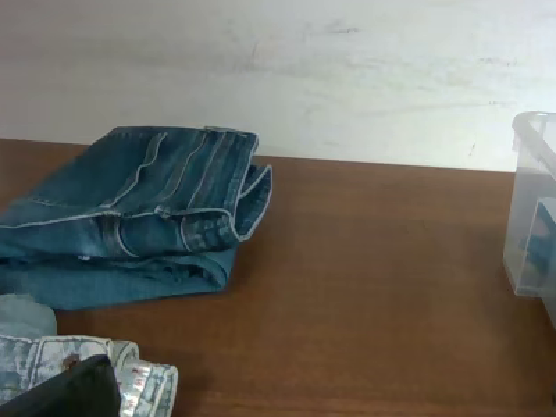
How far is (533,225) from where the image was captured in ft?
1.10

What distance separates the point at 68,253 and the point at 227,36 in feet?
1.10

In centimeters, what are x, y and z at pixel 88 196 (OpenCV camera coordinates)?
(-16.8, -1.0, 43.1)

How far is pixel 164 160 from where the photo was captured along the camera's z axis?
48.5 centimetres

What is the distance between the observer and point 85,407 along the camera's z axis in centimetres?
8.8

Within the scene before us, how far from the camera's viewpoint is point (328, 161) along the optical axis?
622 millimetres

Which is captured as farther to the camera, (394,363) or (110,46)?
(110,46)

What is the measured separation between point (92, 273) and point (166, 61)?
1.087ft

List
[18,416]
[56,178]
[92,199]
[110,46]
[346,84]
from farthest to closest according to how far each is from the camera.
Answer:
1. [110,46]
2. [346,84]
3. [56,178]
4. [92,199]
5. [18,416]

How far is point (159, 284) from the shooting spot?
14.95 inches

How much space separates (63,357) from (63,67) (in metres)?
0.49

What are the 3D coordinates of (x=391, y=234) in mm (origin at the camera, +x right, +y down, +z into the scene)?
(118, 27, 456)

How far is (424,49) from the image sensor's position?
0.54 m

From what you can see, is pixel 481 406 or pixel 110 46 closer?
pixel 481 406

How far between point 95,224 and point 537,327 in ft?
1.17

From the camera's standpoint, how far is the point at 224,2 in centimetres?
55.9

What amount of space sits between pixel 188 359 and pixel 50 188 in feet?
0.80

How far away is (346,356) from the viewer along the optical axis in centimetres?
31.8

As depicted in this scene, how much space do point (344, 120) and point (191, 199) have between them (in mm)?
278

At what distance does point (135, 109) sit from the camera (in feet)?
2.13

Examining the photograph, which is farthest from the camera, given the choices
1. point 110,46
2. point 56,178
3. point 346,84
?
point 110,46

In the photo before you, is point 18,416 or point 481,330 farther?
point 481,330

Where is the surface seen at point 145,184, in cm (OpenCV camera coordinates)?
(-12.2, -2.3, 44.5)
